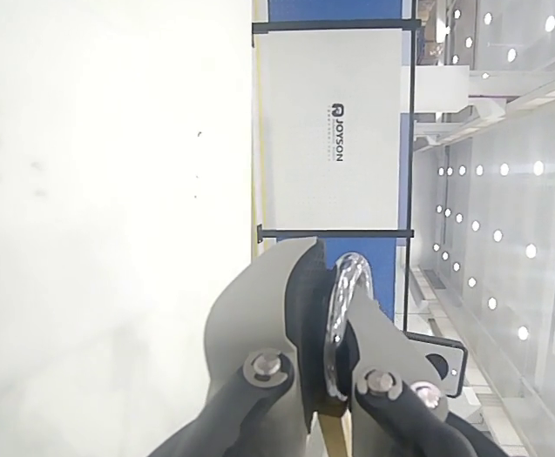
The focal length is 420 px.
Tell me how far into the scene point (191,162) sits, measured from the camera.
About 0.4 m.
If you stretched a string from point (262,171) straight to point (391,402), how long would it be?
~3.0 m
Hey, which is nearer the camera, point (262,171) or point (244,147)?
Point (244,147) is nearer.
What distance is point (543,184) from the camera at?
Close to 5.5 m.
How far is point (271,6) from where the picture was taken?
Depth: 2.9 m.
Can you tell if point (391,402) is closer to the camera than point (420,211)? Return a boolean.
True
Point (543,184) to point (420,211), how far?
Best guess: 2.2 m.
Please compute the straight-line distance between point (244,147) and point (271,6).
The distance is about 2.6 m.
